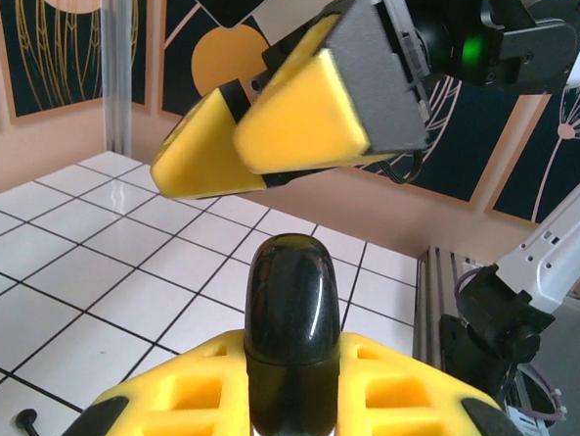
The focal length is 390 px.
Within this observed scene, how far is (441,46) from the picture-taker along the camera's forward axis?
228 millimetres

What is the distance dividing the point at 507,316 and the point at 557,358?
0.26 meters

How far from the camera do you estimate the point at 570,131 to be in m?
0.63

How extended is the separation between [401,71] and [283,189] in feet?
2.27

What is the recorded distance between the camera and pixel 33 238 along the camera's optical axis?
556 millimetres

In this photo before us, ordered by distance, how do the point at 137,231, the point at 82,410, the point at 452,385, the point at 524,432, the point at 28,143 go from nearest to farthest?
the point at 452,385
the point at 82,410
the point at 524,432
the point at 137,231
the point at 28,143

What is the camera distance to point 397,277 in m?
0.67

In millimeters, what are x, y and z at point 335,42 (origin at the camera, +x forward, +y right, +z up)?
(116, 14, 53)

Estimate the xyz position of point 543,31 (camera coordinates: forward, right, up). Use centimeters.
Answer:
(21.7, 14.2, 10.5)

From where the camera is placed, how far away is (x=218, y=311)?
515mm

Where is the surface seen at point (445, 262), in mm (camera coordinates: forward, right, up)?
(744, 297, -84)

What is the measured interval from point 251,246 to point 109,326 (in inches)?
10.44

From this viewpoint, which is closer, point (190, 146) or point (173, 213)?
point (190, 146)

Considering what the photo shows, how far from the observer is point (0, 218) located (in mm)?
579

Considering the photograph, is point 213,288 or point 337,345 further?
point 213,288

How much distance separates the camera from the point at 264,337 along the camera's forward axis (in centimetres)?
7.5

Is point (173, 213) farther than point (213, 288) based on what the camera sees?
Yes

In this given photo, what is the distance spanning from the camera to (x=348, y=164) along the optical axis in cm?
14.5

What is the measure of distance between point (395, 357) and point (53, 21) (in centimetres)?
80.0

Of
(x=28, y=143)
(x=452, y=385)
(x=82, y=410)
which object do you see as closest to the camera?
(x=452, y=385)

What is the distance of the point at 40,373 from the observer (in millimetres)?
388

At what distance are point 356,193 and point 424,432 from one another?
74.2cm

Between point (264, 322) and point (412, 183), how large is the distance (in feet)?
2.35
